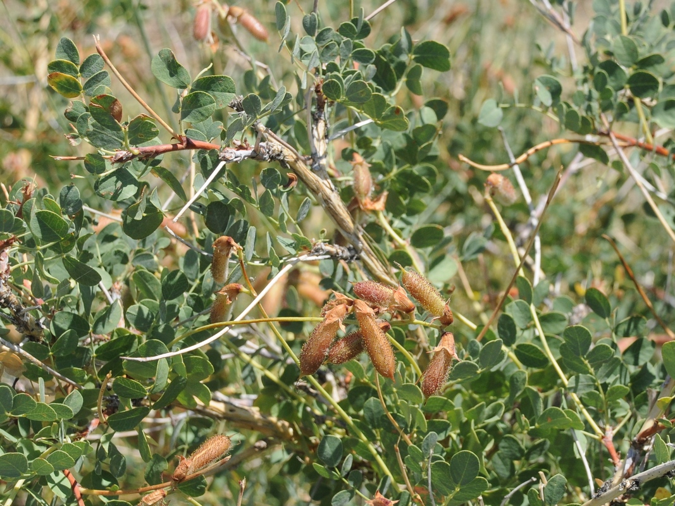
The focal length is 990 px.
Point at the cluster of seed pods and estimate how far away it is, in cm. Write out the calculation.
Location: (369, 322)
Endpoints: (300, 359), (435, 289)
Apparent span = √((435 - 300)² + (359 - 289)²) = 152 px
True span ≈ 3.3 cm
Distance = focal length × true span / apparent span = 990 × 3.3 / 152 = 21.5 cm
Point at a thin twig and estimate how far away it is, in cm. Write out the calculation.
Location: (522, 259)
Endpoints: (479, 340), (561, 170)
Apparent span = √((561 - 479)² + (340 - 170)²) = 189 px
True span ≈ 4.6 cm
Distance = focal length × true span / apparent span = 990 × 4.6 / 189 = 24.1 cm
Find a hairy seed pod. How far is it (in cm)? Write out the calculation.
Location: (374, 340)
Endpoints: (357, 299), (392, 379)
Apparent span = √((392 - 357)² + (379 - 299)²) = 87 px
True span ≈ 1.9 cm
Distance = focal length × true span / apparent span = 990 × 1.9 / 87 = 21.6 cm
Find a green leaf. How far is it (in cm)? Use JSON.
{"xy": [217, 88], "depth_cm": 22.5}
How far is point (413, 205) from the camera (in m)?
0.290
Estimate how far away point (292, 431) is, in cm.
27.5
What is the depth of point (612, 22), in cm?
31.8
